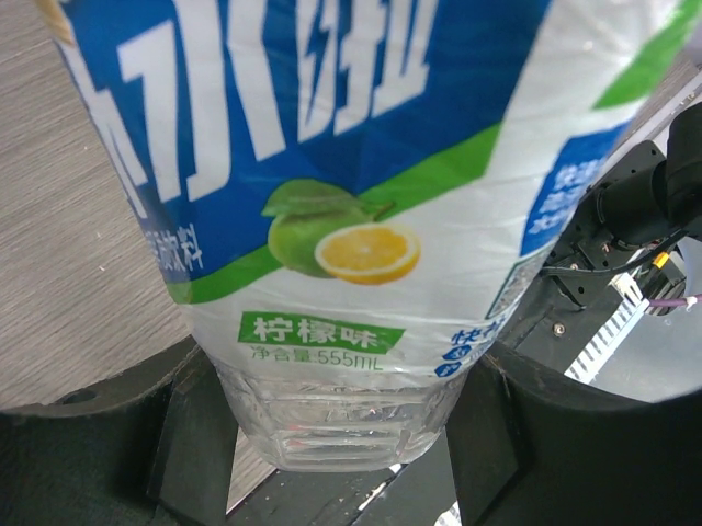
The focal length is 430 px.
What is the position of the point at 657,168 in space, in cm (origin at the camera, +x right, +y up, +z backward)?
(24.9, 7.9, -34.7)

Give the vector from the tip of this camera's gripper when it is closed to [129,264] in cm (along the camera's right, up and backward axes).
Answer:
(-14.4, 1.9, -13.5)

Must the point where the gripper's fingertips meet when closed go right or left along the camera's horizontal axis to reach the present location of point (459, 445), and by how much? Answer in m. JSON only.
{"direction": "right", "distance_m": 0.032}

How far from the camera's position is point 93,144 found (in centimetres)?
29.4

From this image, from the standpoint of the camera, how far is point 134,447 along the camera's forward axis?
2.66 inches

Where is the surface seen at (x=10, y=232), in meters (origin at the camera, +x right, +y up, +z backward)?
(-0.215, 0.020, -0.268)

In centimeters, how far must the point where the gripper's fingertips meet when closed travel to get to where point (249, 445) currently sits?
17.7

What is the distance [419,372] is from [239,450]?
231 mm

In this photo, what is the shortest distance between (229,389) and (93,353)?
8.37 inches

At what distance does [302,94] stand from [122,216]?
28.3 cm

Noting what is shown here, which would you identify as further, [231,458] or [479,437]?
[231,458]

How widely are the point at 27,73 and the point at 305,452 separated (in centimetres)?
32.5

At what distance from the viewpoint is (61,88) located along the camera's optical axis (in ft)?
0.97

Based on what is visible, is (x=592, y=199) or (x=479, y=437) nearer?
(x=479, y=437)

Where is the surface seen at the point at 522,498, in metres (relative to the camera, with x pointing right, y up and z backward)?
(0.030, -0.041, -0.074)

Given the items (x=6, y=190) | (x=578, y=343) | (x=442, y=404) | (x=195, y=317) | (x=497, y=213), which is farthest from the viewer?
(x=578, y=343)

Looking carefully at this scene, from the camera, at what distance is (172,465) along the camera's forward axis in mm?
82

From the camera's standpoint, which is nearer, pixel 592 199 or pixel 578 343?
pixel 578 343

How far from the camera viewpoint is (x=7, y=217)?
270mm

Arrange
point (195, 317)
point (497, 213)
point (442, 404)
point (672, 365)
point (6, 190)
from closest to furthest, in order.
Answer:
point (497, 213) → point (195, 317) → point (442, 404) → point (6, 190) → point (672, 365)

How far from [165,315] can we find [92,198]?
9.2cm

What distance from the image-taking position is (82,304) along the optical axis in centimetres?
27.2

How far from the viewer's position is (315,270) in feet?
0.22

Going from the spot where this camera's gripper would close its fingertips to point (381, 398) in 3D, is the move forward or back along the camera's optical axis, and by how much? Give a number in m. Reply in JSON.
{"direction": "back", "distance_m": 0.050}

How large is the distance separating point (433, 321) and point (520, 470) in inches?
1.16

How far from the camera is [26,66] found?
29.2cm

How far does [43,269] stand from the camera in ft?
0.88
